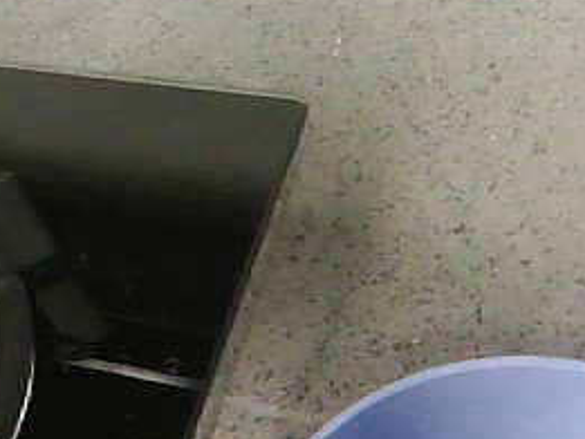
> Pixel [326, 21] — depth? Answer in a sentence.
The distance from the camera to pixel [326, 21] is 47.4 cm.
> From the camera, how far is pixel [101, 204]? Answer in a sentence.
Pixel [101, 204] sits 43.2 cm from the camera.
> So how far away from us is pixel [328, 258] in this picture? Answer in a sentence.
From where the picture was taken, pixel [328, 258] is about 40.7 cm away.
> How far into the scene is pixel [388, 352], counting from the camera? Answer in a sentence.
Looking through the camera, pixel [388, 352] is about 38.1 cm away.
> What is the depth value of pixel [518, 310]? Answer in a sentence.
The camera sees pixel [518, 310] at a depth of 38.1 cm.
